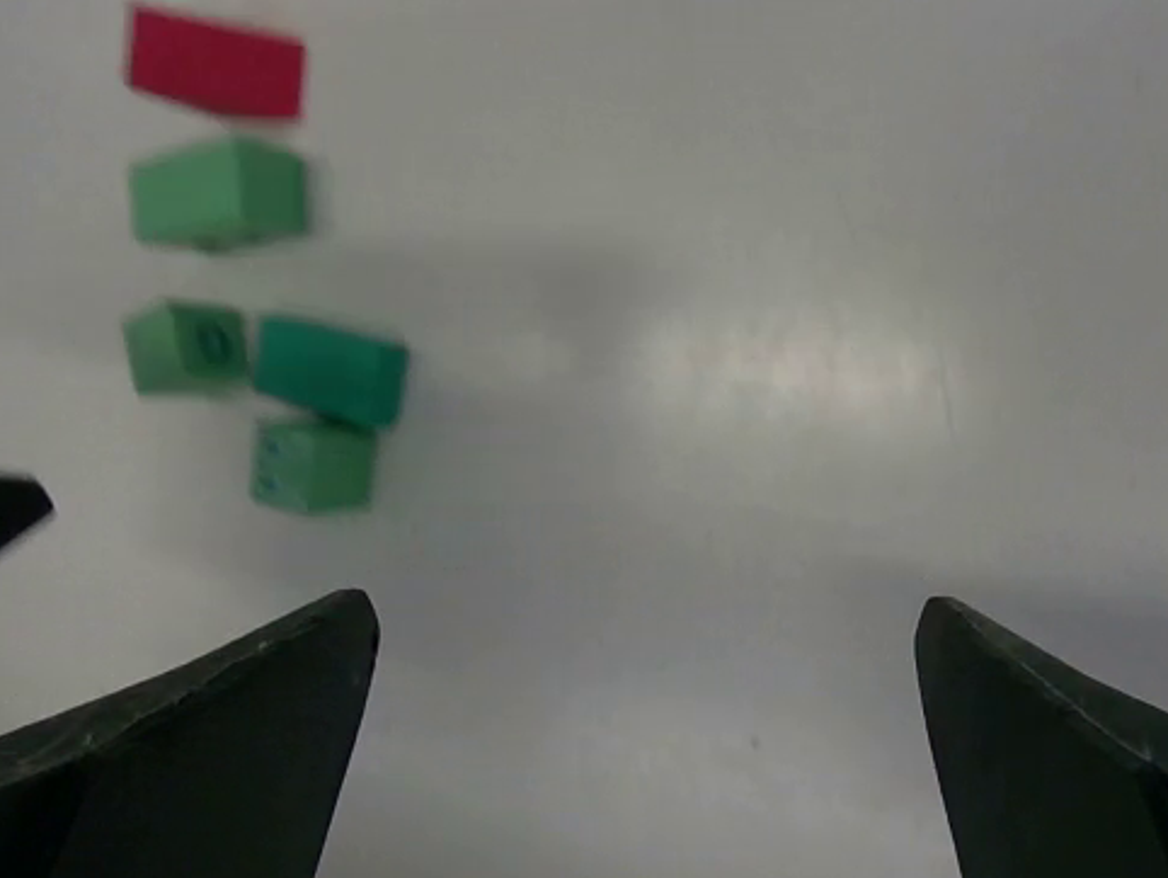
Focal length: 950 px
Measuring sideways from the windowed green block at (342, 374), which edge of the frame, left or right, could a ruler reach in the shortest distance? left
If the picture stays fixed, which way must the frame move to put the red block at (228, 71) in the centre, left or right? left
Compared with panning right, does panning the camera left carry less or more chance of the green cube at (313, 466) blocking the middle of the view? more
